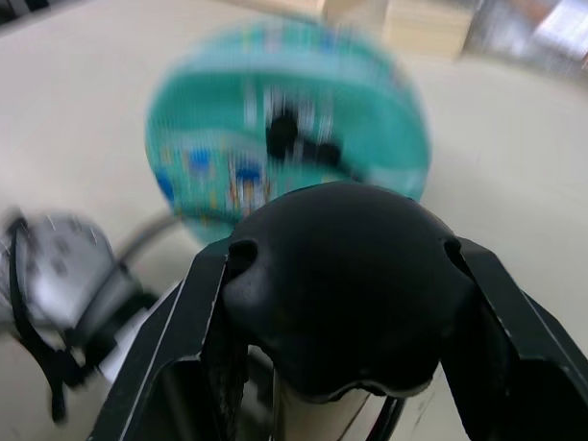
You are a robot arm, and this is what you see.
[request] From this vantage point, how far off is pixel <269, 318>? In m, please. Format: JSON
[reply] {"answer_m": 0.061}
[request] Estimate the camera's range to pixel <469, 49>. In m, please. Format: JSON
[reply] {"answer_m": 0.477}
[request] Pixel <195, 171> vs pixel <178, 291>: how much deeper into the scene is the first? In m, please. Format: JSON
[reply] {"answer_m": 0.139}
[request] How far is pixel <307, 147> from me, looking through this camera? In m, please. Format: JSON
[reply] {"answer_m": 0.194}
[request] How far is pixel <578, 63> to pixel <120, 262>? In m, please. Format: JSON
[reply] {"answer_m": 0.509}
